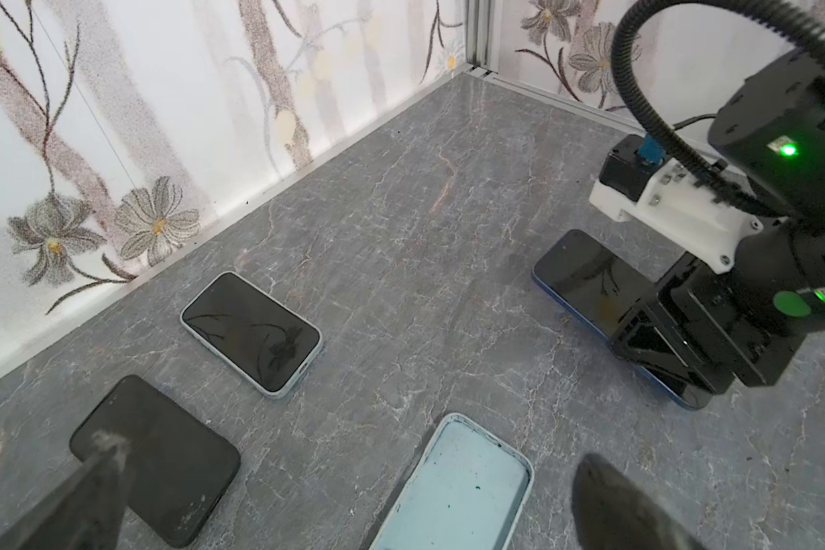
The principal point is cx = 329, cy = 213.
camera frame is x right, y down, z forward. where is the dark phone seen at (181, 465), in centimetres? (-13.5, 19.3, 36.7)
